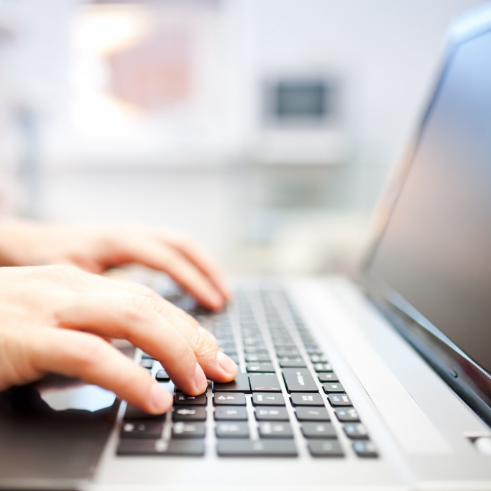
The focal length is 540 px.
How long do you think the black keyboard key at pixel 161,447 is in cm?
3.5 cm.
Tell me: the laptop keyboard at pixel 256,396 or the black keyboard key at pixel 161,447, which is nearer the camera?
The black keyboard key.
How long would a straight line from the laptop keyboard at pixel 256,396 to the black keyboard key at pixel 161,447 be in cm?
6.0 cm.
